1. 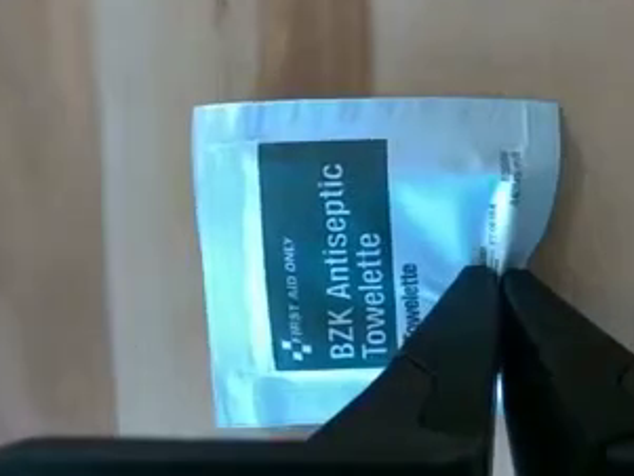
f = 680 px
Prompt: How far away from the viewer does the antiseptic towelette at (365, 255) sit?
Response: Approx. 3.9 inches

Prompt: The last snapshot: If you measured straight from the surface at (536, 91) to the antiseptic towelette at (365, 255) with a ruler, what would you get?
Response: Approx. 1.3 inches

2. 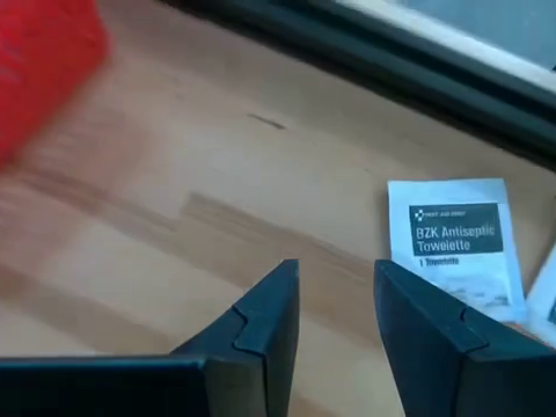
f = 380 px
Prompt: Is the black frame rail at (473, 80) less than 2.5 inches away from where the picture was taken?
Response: No

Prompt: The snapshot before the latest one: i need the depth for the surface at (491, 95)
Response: Approx. 3.7 inches

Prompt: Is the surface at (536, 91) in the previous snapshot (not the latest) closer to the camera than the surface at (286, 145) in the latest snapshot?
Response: Yes

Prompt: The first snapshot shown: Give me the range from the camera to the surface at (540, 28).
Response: Approx. 3.6 inches

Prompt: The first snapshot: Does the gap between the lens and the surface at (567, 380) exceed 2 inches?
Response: Yes

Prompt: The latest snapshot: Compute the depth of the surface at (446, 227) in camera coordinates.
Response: Approx. 5.6 inches

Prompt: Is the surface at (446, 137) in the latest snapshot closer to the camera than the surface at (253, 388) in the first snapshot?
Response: No

